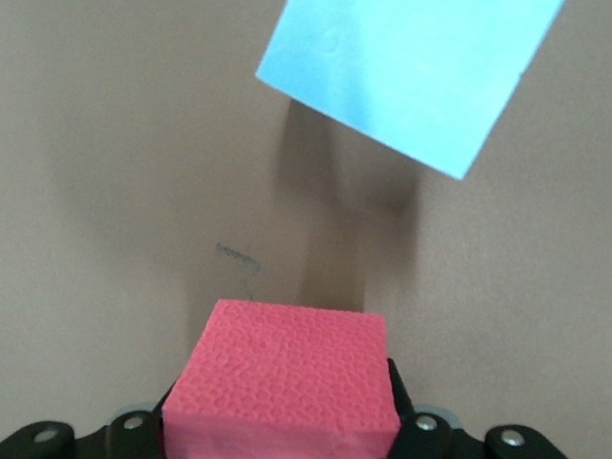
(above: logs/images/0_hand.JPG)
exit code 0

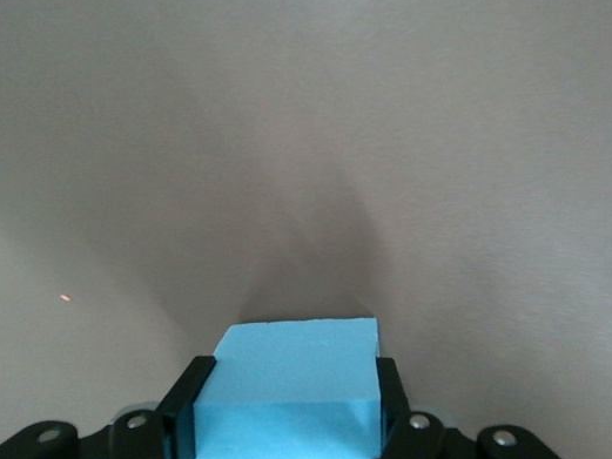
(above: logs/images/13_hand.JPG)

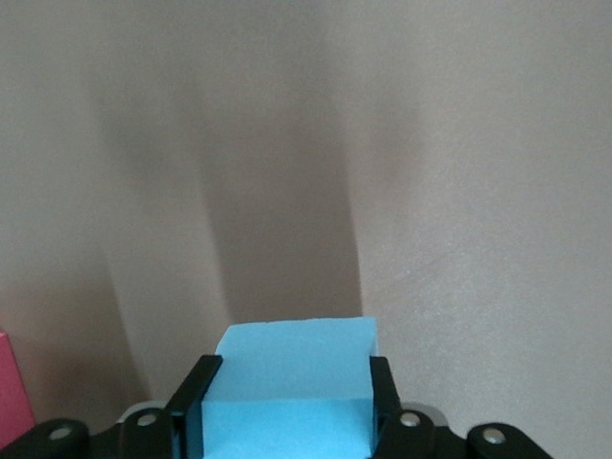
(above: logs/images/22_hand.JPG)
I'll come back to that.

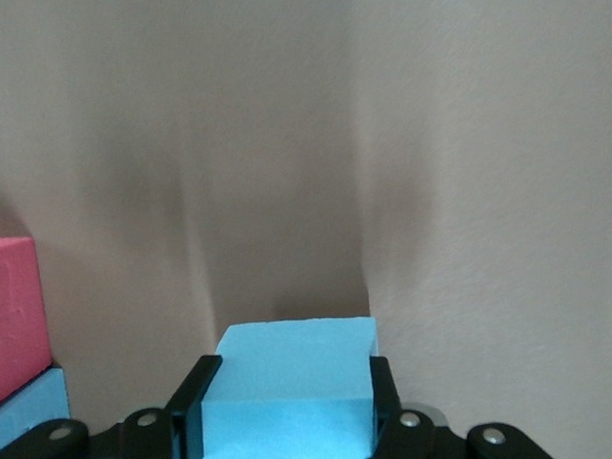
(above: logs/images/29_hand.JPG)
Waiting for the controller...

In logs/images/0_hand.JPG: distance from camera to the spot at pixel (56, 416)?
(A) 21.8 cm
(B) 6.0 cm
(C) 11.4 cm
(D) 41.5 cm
(A) 21.8 cm

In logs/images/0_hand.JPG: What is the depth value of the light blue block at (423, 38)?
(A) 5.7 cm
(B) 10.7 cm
(B) 10.7 cm

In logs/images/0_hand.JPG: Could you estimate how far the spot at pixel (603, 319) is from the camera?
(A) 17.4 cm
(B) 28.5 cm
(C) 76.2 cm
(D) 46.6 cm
(A) 17.4 cm

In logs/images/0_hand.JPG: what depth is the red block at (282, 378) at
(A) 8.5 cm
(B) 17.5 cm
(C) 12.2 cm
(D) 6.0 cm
(C) 12.2 cm

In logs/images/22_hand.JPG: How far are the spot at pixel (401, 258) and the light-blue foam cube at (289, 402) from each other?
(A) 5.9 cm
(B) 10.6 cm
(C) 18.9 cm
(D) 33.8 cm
(B) 10.6 cm

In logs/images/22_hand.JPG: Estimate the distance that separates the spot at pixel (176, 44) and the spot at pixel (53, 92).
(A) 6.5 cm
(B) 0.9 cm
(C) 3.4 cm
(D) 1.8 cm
(A) 6.5 cm

